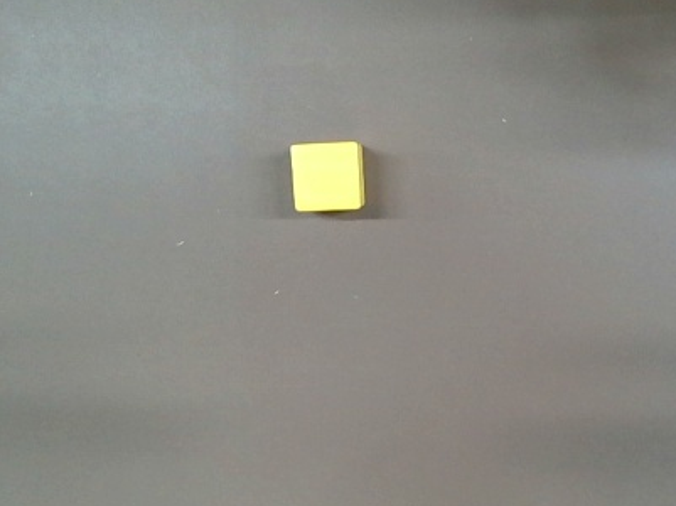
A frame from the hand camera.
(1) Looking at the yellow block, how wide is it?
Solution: Approximately 52mm.
